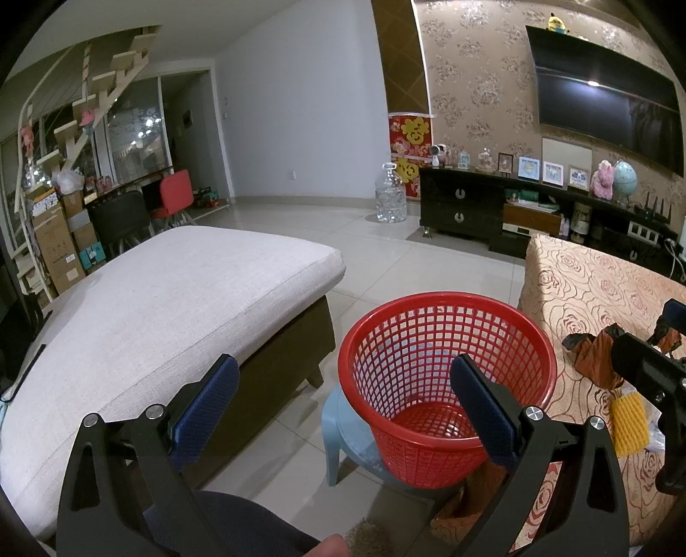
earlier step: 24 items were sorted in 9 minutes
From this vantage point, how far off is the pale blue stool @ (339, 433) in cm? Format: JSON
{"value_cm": 34.6}
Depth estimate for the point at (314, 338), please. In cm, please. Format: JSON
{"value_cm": 58.4}
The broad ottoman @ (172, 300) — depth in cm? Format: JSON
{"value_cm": 41.0}
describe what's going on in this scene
it's a living room with a pale tiled floor, seen from between dark gripper arms with blue pads. a red plastic basket sits on a light blue stool, between a big white cushioned seat and a surface covered in rose-patterned cloth. at the back there's a staircase on the left and a wall-mounted tv above a black cabinet on the right.
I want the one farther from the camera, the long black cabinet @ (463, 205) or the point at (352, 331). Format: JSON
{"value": "long black cabinet @ (463, 205)"}
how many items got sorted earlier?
24 items
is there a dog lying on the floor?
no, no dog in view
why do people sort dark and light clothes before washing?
so the colours don't bleed
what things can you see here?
a red basket, a blue stool, a white cushioned seat, a rose-patterned cloth, a tv, a black cabinet, picture frames, a globe, a big clear water bottle, a red chair, cardboard boxes and a staircase.
